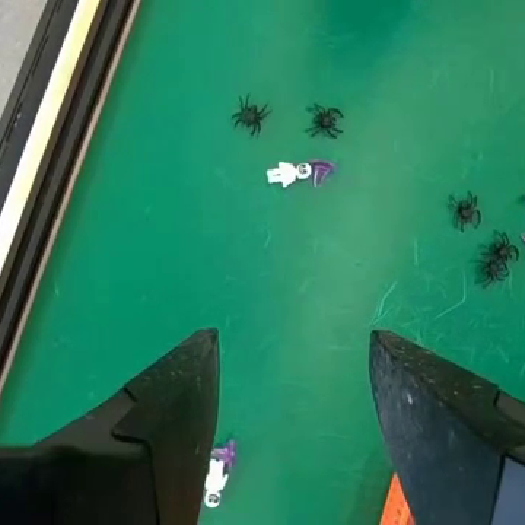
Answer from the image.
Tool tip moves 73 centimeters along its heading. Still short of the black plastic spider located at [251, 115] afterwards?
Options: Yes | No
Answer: No
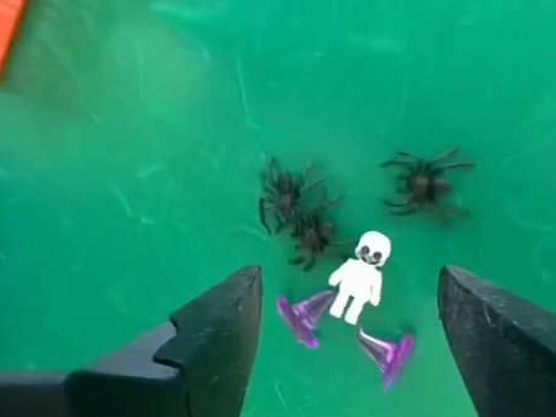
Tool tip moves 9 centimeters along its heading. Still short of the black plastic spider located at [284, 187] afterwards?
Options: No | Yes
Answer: No
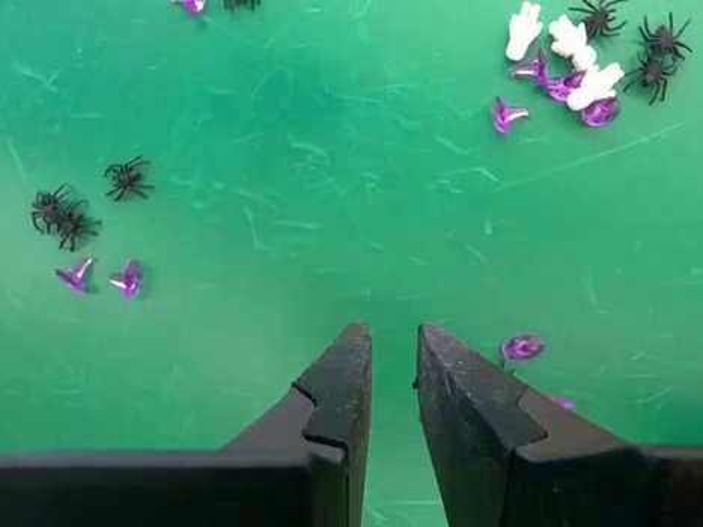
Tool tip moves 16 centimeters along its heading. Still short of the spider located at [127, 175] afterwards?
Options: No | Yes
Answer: Yes
